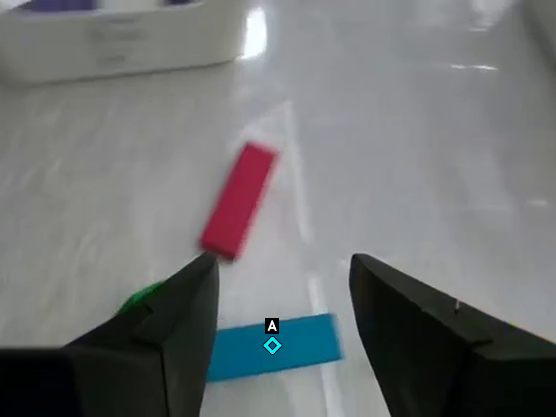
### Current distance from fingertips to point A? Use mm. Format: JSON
{"value_mm": 102}

